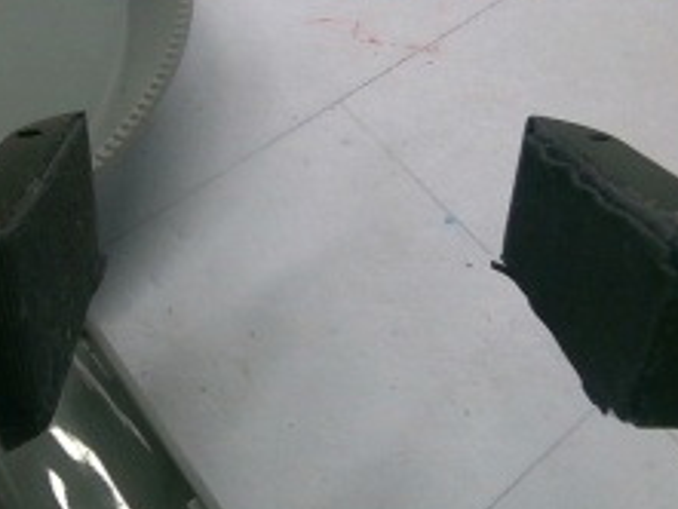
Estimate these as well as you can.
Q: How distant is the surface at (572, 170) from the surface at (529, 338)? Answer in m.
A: approx 0.065 m
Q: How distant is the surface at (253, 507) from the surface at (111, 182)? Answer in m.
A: approx 0.081 m
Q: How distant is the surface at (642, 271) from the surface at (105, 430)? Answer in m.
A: approx 0.098 m
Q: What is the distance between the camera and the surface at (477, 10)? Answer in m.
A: Close to 0.192 m.
